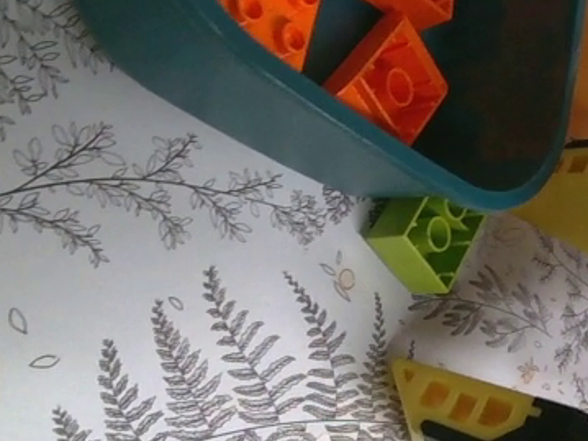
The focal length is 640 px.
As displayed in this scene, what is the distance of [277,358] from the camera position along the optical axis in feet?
0.689

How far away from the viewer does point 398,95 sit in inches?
8.89

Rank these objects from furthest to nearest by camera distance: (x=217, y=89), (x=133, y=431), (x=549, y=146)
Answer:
(x=549, y=146), (x=133, y=431), (x=217, y=89)

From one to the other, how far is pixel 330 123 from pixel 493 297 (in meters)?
0.174

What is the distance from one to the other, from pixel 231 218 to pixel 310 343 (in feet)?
0.169

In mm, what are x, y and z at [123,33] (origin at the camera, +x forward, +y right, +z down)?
(160, -40, -44)

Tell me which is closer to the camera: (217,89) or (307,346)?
(217,89)

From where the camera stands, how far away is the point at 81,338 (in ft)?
0.565

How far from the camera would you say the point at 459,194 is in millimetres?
170

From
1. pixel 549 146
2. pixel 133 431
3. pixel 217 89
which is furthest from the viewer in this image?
pixel 549 146

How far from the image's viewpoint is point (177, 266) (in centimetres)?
19.2

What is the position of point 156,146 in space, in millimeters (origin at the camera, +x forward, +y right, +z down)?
(191, -39, -21)

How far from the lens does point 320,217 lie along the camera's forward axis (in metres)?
0.226

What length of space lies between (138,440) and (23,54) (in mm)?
106

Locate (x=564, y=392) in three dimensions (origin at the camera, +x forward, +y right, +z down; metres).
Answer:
(0.319, 0.143, 0.091)

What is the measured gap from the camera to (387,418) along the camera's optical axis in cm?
23.8

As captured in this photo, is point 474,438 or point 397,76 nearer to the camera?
point 474,438

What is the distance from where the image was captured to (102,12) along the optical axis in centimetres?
16.3

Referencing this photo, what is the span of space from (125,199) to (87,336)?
0.128ft

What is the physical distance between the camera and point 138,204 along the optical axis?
0.186 metres

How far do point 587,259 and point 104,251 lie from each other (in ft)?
0.895

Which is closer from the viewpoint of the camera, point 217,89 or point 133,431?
point 217,89

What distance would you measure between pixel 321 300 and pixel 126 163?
8.1 centimetres
